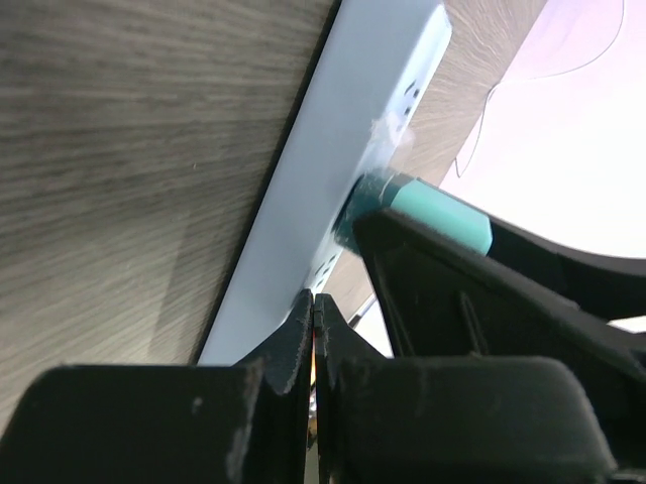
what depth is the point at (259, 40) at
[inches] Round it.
4 inches.
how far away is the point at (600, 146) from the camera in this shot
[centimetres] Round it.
64 centimetres.
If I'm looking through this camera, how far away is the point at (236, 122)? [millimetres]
107 millimetres.
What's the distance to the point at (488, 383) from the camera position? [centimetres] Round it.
3 centimetres.
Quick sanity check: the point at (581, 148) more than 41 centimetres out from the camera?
Yes.
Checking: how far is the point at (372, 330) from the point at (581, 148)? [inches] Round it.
19 inches.
